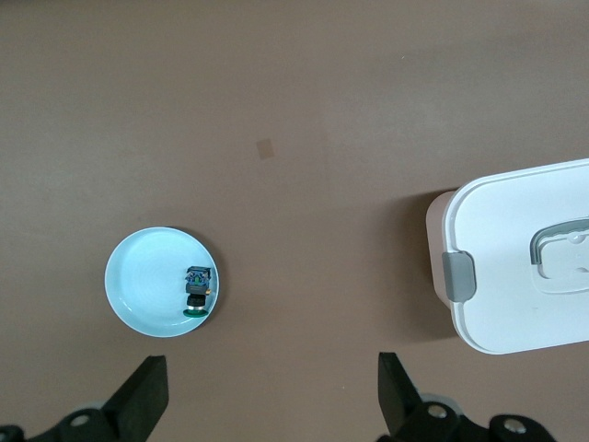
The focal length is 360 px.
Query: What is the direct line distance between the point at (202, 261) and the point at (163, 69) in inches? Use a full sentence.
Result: The distance separating the point at (202, 261) and the point at (163, 69) is roughly 12.4 inches.
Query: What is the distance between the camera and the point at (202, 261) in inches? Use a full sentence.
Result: By my estimate, the point at (202, 261) is 23.4 inches from the camera.
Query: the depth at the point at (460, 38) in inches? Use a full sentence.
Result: Looking through the camera, the point at (460, 38) is about 22.4 inches away.
